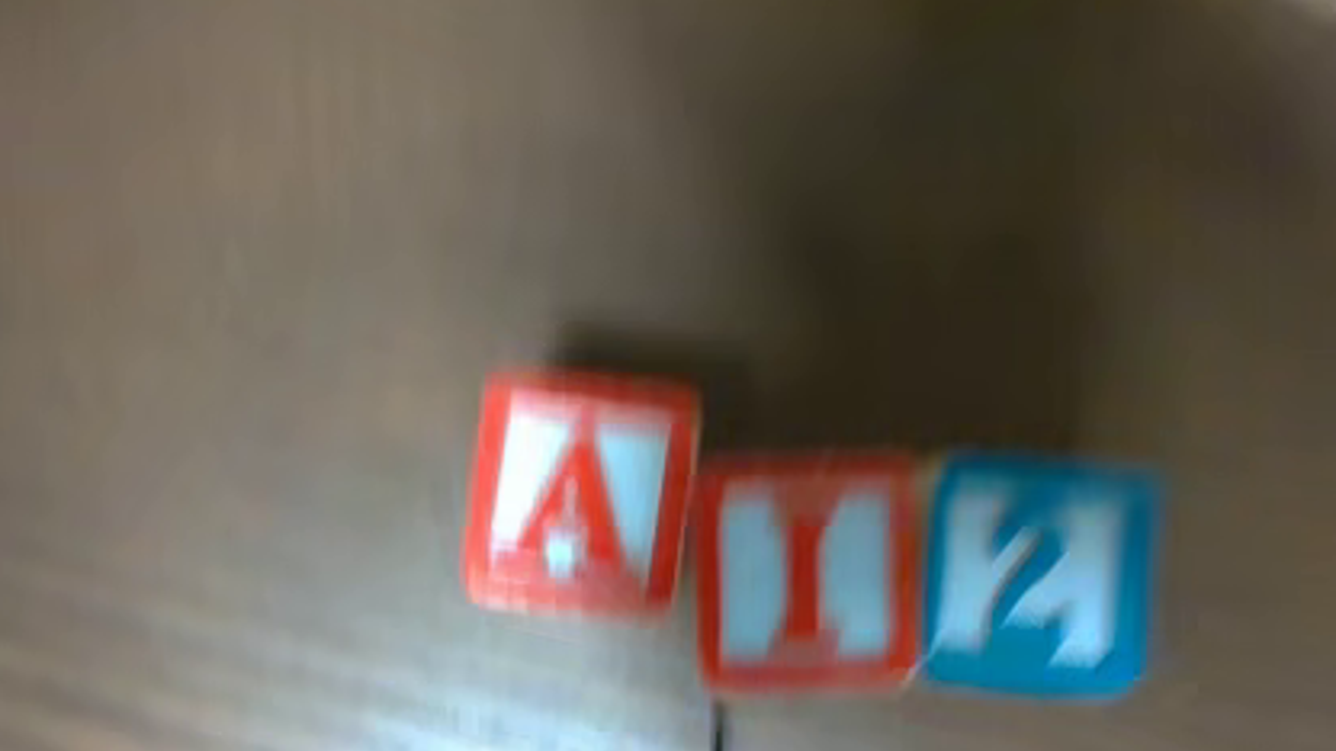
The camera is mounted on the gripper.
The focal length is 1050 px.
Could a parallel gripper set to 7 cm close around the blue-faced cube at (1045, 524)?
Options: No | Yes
Yes
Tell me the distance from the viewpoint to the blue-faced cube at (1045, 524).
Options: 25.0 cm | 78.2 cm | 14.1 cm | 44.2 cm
14.1 cm
